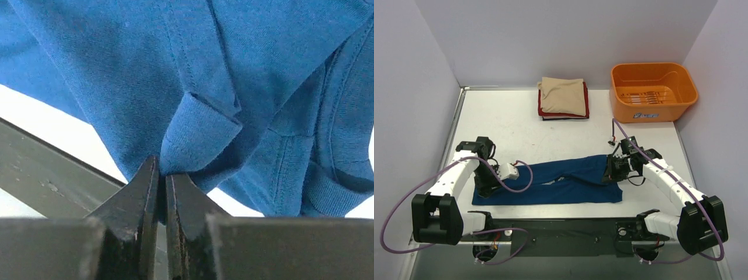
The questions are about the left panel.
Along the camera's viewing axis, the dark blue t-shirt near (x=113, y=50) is 17.9 cm out.
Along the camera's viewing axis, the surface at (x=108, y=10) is 17.3 cm out.
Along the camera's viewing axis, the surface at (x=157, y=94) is 18.0 cm out.
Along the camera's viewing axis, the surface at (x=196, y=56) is 17.0 cm out.
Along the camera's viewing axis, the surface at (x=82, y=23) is 17.8 cm out.
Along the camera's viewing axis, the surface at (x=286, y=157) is 17.3 cm out.
